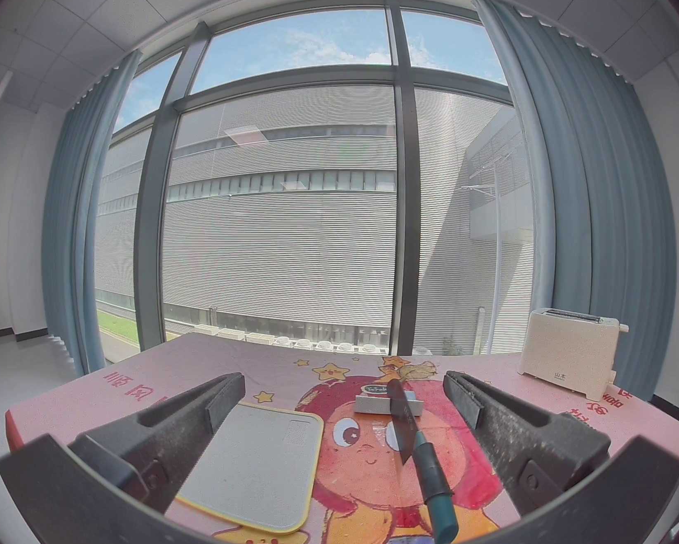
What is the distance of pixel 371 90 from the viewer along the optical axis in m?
0.890

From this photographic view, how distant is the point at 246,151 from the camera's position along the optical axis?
986mm

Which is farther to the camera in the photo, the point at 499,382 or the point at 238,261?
the point at 238,261

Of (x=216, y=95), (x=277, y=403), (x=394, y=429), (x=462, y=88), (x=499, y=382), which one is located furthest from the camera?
(x=216, y=95)

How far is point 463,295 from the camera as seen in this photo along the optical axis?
2.845 feet

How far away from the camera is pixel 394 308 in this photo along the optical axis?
925mm

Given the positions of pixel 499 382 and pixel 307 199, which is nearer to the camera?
pixel 499 382

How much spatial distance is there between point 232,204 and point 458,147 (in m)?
1.125

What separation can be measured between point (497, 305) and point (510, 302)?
7.2cm

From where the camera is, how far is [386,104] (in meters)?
0.887

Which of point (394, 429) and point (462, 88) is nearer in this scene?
point (394, 429)

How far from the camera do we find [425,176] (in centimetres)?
86.3

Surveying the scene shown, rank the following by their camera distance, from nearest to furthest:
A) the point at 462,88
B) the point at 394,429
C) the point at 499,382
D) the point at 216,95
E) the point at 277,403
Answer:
the point at 394,429
the point at 277,403
the point at 499,382
the point at 462,88
the point at 216,95

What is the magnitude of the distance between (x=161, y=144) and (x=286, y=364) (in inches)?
59.13

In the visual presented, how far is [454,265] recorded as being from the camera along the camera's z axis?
2.844 ft

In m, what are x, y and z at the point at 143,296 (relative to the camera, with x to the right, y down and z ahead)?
(-1.157, 0.147, 1.000)

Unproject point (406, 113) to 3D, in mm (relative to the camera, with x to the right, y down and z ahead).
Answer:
(288, -681, 783)

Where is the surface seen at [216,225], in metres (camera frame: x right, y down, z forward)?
(-0.643, -0.242, 1.027)

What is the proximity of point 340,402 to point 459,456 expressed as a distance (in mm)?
219

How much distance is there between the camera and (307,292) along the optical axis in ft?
3.215

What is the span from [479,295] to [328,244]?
710 mm

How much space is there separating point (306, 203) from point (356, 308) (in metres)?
0.529

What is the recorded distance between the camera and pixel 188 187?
1046 mm
